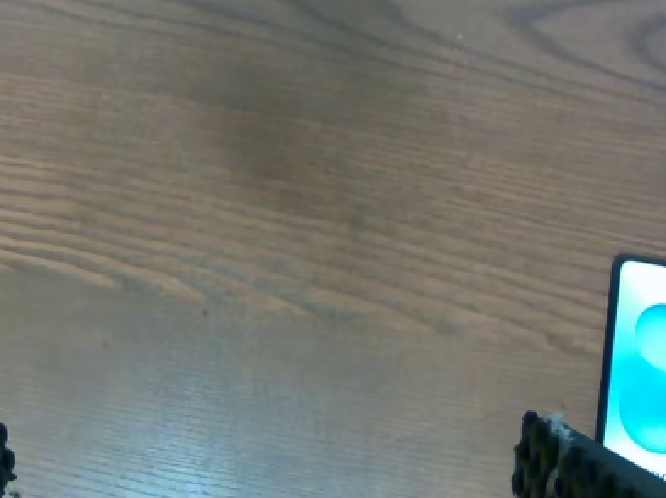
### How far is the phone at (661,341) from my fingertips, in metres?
0.398

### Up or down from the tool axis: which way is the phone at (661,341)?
down

